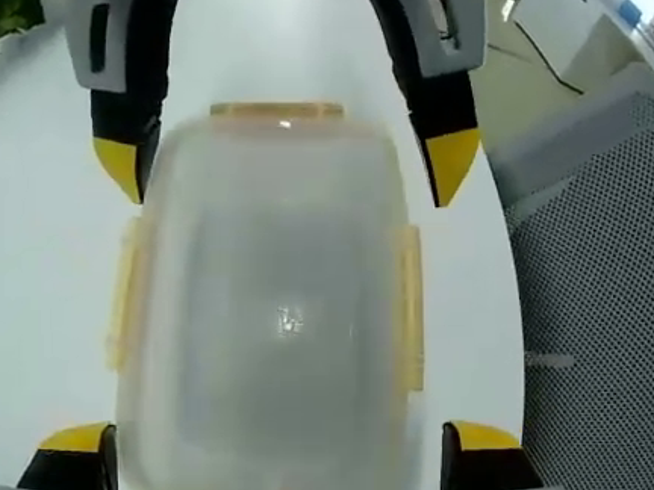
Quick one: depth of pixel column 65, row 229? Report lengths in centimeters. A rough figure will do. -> 18 cm
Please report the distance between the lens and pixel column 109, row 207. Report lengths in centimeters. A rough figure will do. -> 19 cm
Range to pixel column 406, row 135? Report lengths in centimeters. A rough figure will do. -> 22 cm
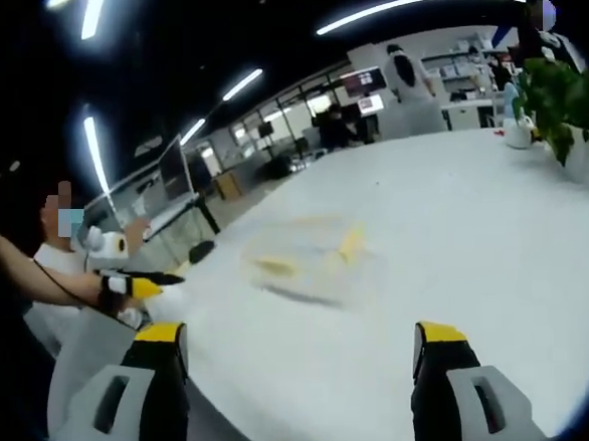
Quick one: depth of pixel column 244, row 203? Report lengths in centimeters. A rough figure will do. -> 408 cm
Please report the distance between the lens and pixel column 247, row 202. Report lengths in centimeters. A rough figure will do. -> 403 cm
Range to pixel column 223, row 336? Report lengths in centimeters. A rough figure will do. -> 27 cm
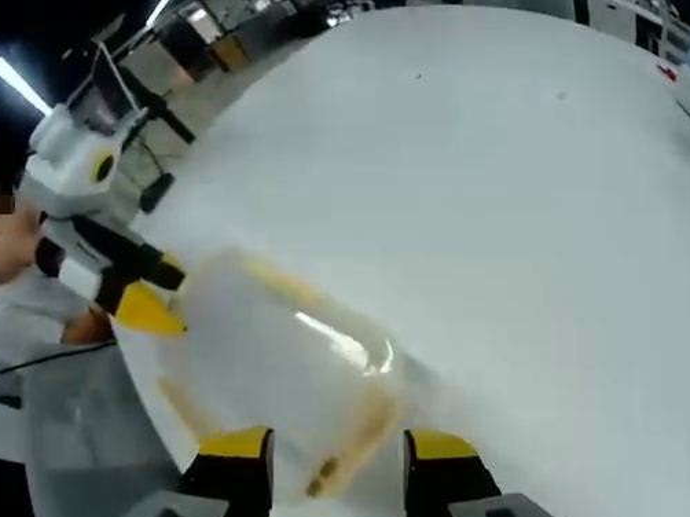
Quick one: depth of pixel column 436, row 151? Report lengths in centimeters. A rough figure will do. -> 28 cm
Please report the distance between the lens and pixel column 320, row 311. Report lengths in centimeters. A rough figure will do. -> 24 cm
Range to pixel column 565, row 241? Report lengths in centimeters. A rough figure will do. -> 19 cm
